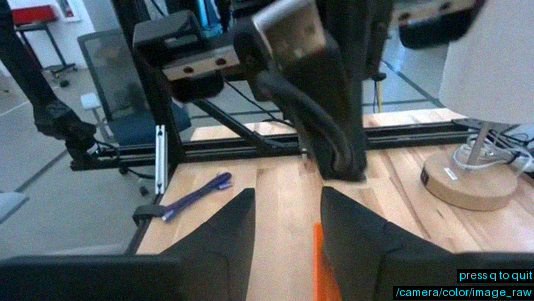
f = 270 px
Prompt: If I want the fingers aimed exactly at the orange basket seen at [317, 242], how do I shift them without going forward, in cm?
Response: 6.1 cm to the right; 19.1 cm down

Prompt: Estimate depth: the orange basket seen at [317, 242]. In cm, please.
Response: 37.1 cm

